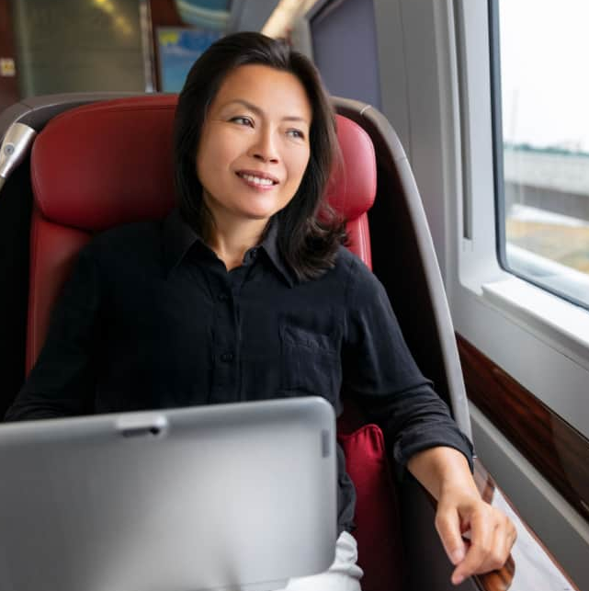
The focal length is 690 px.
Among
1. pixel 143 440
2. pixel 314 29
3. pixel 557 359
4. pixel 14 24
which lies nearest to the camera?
pixel 143 440

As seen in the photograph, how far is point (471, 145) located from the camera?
1829 millimetres

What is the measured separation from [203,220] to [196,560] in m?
0.61

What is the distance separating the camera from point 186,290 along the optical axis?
108cm

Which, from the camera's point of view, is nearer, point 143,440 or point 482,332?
point 143,440

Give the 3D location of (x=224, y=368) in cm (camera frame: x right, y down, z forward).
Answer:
(-11, 11, 105)

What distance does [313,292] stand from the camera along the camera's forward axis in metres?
1.12

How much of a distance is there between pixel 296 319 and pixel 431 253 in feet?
1.02

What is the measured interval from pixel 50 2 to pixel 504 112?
649 cm

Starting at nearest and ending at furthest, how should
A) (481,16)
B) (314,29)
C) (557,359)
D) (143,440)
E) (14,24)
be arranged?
(143,440) → (557,359) → (481,16) → (314,29) → (14,24)

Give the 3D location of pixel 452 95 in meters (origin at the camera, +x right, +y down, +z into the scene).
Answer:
(0.42, -0.53, 1.83)

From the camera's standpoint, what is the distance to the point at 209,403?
41.4 inches

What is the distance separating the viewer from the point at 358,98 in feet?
11.7

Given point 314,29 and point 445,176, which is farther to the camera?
point 314,29

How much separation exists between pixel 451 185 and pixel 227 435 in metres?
1.45

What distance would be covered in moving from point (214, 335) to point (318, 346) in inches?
6.6

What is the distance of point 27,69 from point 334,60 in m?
4.44

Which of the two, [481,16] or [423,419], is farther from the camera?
[481,16]

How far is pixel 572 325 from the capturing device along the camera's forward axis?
136 centimetres

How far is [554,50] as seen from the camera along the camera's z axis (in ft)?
5.33

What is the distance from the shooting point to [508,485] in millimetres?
1613

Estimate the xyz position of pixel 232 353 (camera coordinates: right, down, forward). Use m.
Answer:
(-0.09, 0.09, 1.06)

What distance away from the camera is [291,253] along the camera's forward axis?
1.13m
